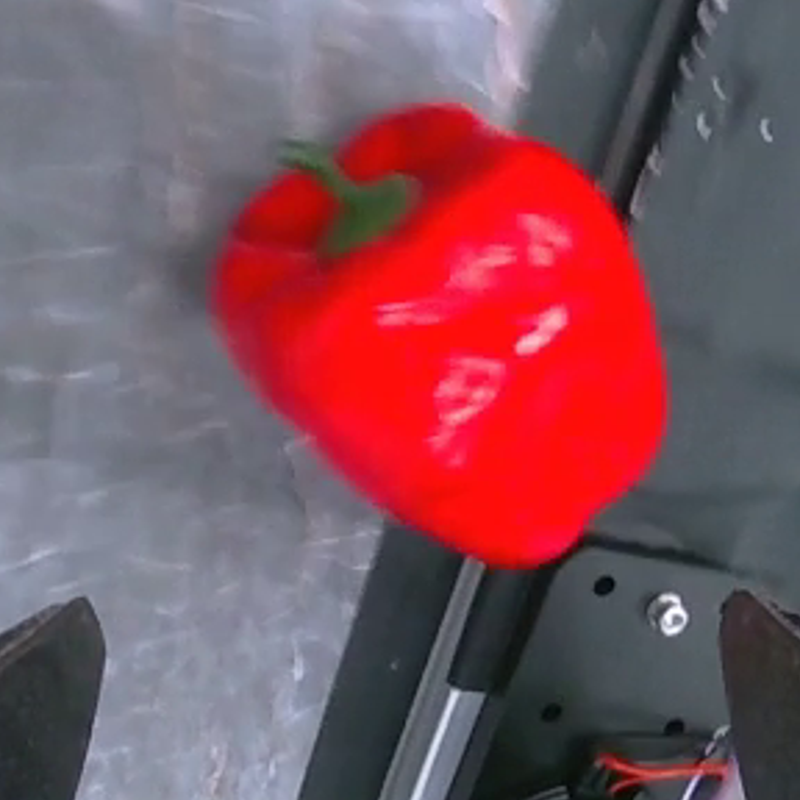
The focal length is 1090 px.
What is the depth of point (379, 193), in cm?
18.9
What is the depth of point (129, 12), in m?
0.207
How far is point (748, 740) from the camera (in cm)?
13.6
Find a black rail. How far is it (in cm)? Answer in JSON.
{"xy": [768, 173], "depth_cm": 25.5}
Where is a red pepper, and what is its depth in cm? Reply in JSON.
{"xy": [451, 329], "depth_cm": 18.0}
